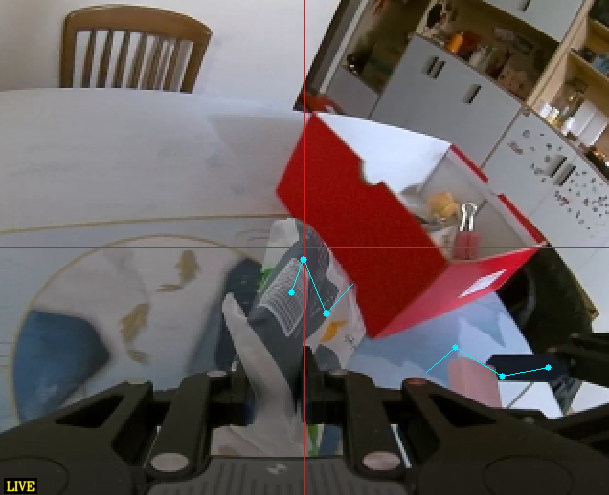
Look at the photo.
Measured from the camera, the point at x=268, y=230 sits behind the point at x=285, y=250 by 21cm.
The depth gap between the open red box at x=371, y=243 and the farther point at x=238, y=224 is 5cm.
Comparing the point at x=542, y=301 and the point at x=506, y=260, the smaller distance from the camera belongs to the point at x=506, y=260.
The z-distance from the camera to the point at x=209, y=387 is 9cm.
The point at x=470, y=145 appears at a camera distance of 195cm.
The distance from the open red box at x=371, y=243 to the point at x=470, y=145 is 200cm.
